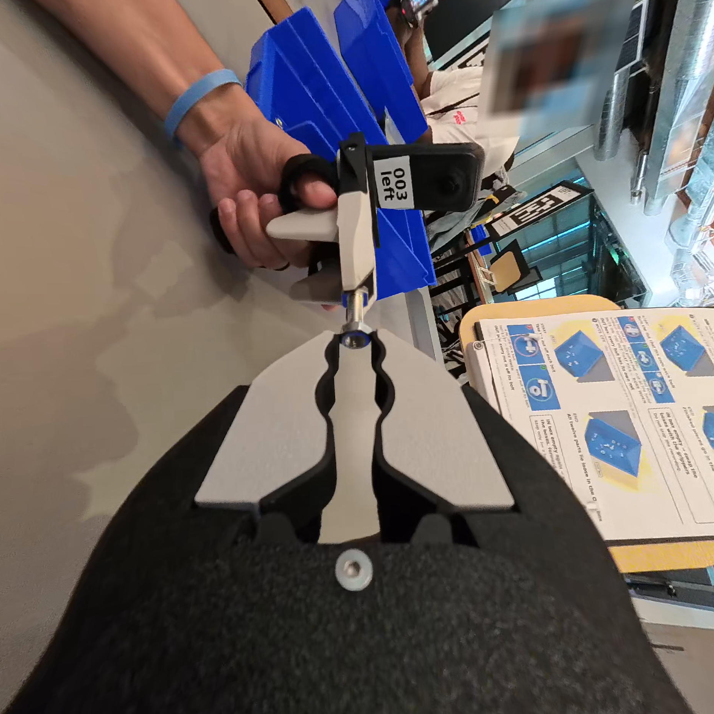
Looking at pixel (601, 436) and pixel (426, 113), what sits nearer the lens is pixel (601, 436).
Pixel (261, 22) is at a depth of 46 centimeters.
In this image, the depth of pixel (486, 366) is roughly 40 centimeters.
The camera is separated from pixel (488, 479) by 7 centimeters.
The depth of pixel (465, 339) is 44 centimeters.
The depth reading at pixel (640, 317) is 44 centimeters.
